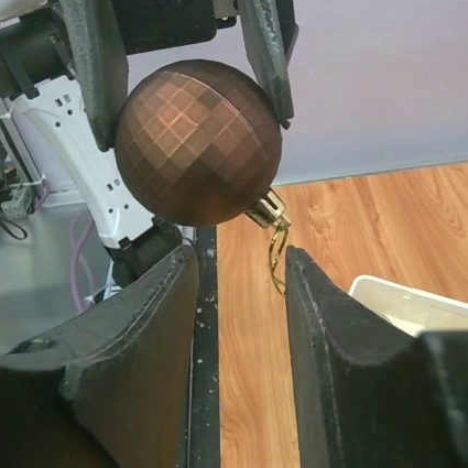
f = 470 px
lens-to-brown faceted ball distance - 12 centimeters
the brown faceted ball est. width - 4 centimeters
